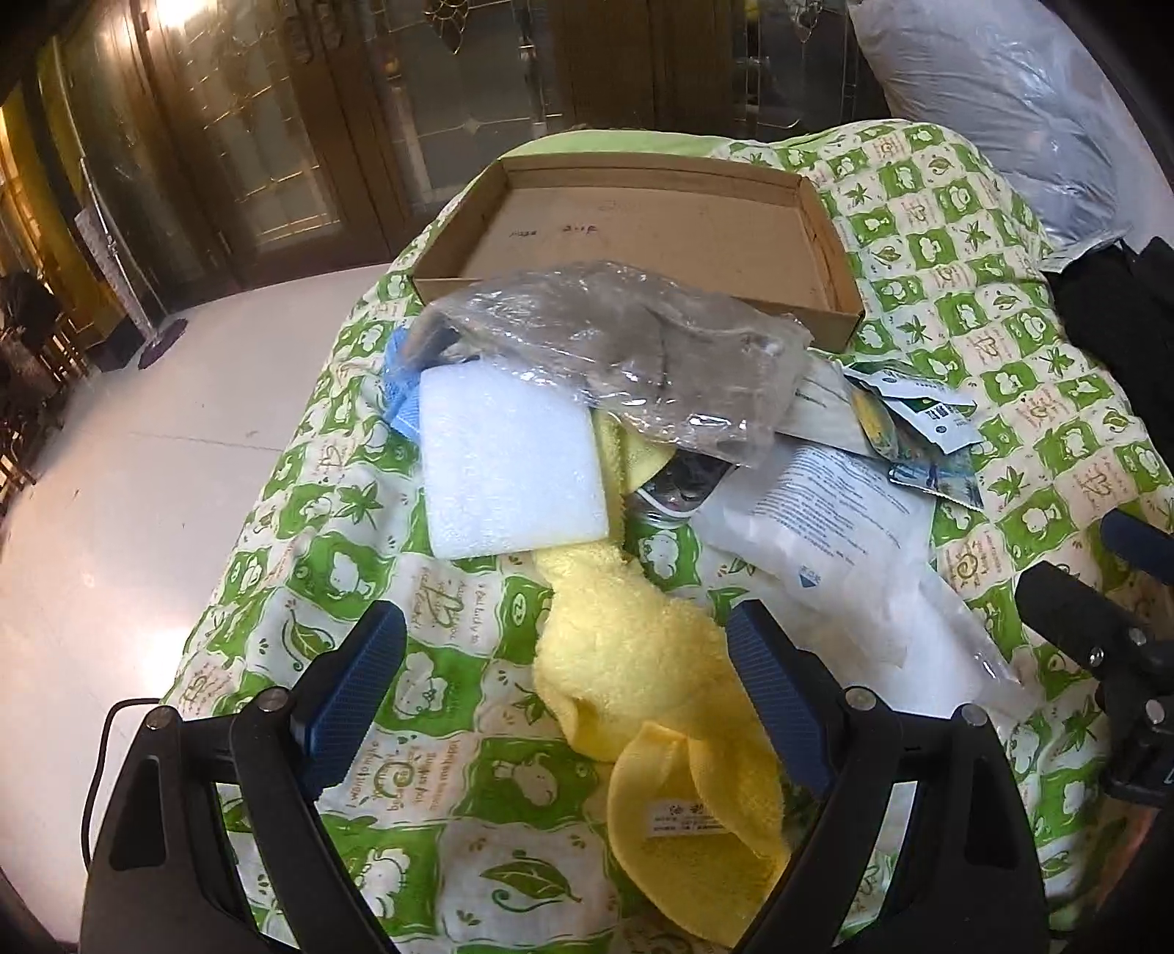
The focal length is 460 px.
quick check: the blue cloth or the empty shallow cardboard box closer to cam?
Between the blue cloth and the empty shallow cardboard box, the one closer to the camera is the blue cloth.
How far away from the viewer does the yellow towel sit? No need to be exact.
Relative to the camera, the yellow towel sits at a depth of 137 mm.
Measure the width of the white foam block from the image. No need to be exact.
Edge to edge, the white foam block spans 69 mm.
Distance of the green-and-white quilt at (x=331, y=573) from the lens? No need to be exact.
Measured from the camera, the green-and-white quilt is 173 mm away.
The white foam block — depth? No need to be exact.
The white foam block has a depth from the camera of 172 mm.
I'd like to know the distance between the white foam block at (x=511, y=467) and the empty shallow cardboard box at (x=646, y=235). No need to be exact.
The 3D distance between the white foam block and the empty shallow cardboard box comes to 252 mm.
